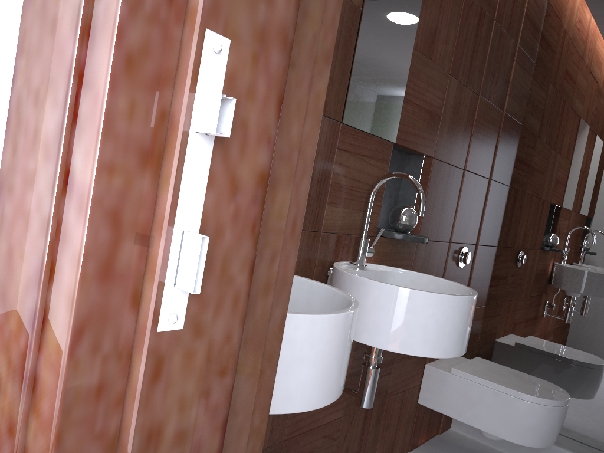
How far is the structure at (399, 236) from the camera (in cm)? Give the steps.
Endpoints: (374, 240), (428, 238)
Actual span ≈ 19.4 cm
Span in pixels = sqrt((428 - 374)^2 + (240 - 238)^2) = 54 px
Focal length ≈ 520 px
Depth = focal length * actual span / span in pixels = 520 * 19.4 / 54 = 186.8 cm
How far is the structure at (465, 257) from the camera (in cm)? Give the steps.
Endpoints: (466, 246), (461, 268)
Actual span ≈ 10.1 cm
Span in pixels = sqrt((466 - 461)^2 + (268 - 246)^2) = 23 px
Depth = focal length * actual span / span in pixels = 520 * 10.1 / 23 = 228.3 cm
